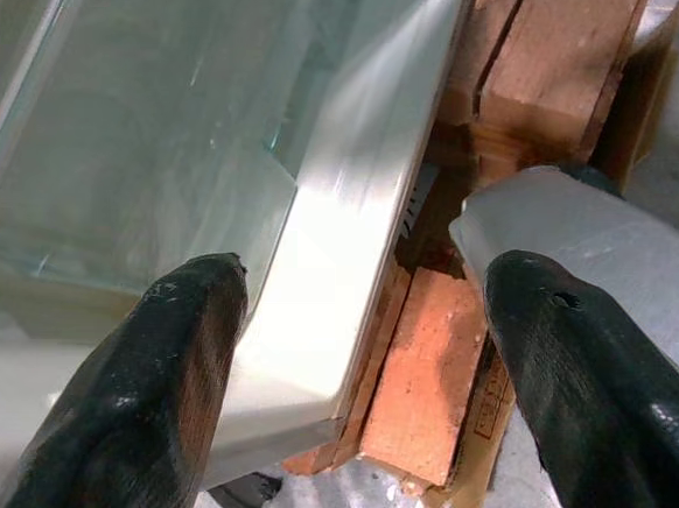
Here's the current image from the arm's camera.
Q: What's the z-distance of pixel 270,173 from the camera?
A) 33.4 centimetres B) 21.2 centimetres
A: A
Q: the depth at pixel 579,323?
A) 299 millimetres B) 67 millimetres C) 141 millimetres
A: B
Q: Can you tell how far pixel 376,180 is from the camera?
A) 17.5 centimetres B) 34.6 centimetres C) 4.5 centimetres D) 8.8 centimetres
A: B
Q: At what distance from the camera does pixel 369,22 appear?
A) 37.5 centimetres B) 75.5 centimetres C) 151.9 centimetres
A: A
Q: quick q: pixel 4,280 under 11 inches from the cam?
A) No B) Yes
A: B
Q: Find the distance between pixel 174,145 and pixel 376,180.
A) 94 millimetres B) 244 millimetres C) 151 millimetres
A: C
